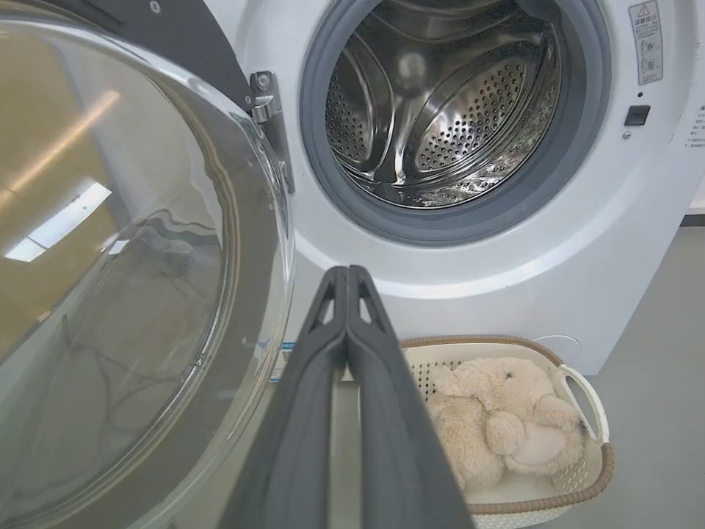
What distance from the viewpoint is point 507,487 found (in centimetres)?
48.5

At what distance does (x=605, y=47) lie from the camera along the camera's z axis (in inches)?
13.53

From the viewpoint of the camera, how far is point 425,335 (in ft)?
1.91

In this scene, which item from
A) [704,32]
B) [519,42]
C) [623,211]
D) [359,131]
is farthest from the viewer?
[359,131]

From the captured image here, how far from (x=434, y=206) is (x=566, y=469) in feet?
1.25

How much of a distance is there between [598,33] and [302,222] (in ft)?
1.26

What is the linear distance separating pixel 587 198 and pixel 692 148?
0.12 m

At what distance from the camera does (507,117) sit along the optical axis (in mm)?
673

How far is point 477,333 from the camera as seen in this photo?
0.57 metres

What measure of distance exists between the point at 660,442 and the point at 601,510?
0.562ft

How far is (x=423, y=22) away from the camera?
62.7cm

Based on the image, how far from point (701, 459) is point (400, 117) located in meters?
0.79

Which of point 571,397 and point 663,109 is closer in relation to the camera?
point 663,109

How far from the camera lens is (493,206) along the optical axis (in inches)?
18.74

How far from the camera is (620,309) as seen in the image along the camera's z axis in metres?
0.54

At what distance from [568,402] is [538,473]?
10.2 cm

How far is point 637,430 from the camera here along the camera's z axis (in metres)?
0.58

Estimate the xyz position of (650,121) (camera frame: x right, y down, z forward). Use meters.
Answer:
(0.335, -0.161, 0.386)

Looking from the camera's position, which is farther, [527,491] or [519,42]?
[519,42]

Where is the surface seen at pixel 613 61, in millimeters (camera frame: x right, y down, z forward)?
(270, -210, 353)

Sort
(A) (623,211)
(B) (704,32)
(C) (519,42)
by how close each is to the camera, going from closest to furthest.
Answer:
1. (B) (704,32)
2. (A) (623,211)
3. (C) (519,42)

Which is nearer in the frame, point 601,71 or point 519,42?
point 601,71

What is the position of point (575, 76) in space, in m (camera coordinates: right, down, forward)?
(0.241, -0.203, 0.374)
